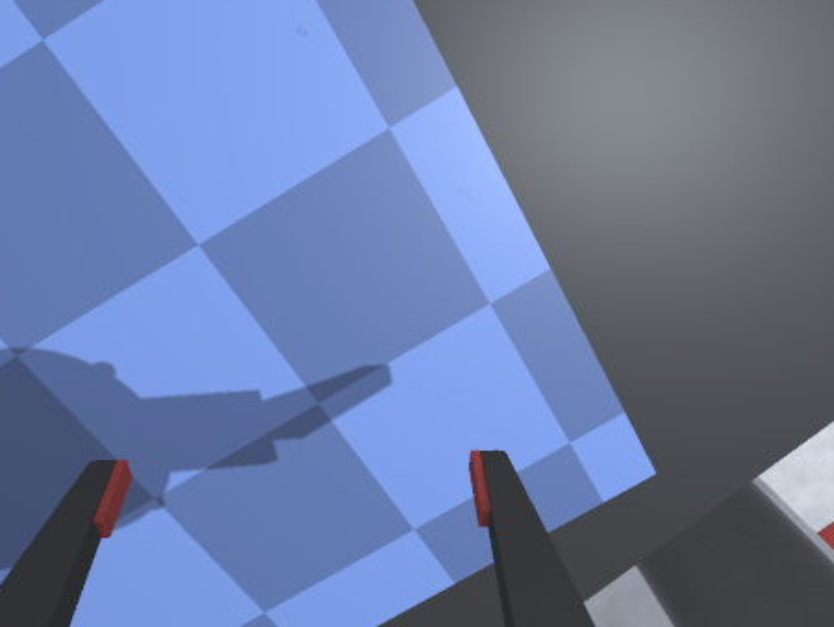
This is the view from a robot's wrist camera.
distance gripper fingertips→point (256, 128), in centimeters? 7.5
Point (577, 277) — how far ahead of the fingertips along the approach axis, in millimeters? 46
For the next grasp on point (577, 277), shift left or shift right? right
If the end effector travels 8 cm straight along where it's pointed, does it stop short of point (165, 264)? No.
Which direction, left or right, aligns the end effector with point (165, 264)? left
